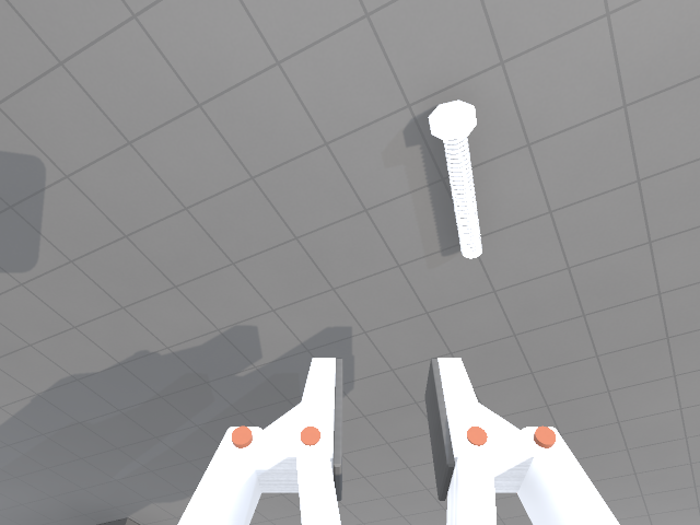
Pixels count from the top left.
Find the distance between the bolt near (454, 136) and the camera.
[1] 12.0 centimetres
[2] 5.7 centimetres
[1]
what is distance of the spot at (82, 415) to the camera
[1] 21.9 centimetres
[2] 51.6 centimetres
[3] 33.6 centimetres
[1]
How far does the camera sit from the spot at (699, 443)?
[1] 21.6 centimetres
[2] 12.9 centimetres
[1]
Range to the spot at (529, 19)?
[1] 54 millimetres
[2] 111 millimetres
[2]
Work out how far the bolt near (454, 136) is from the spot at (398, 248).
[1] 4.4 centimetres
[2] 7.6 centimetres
[1]
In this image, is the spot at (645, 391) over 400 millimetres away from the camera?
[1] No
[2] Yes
[1]
